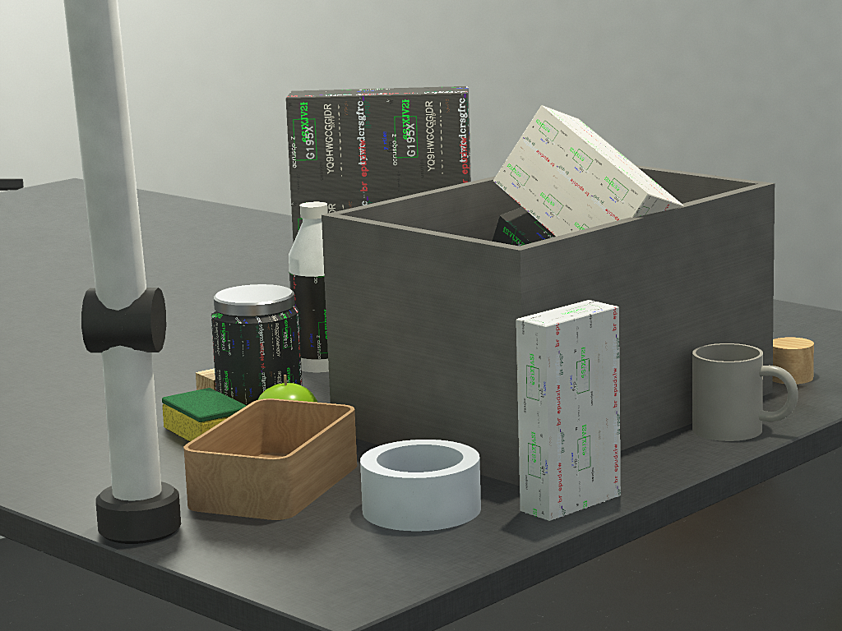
Q: Give your best guess for how wide the mug is. No need to be exact.
A: 0.1m
Q: From where this photo was taken, how far away is the mug? No need to be exact.
A: 1.9m
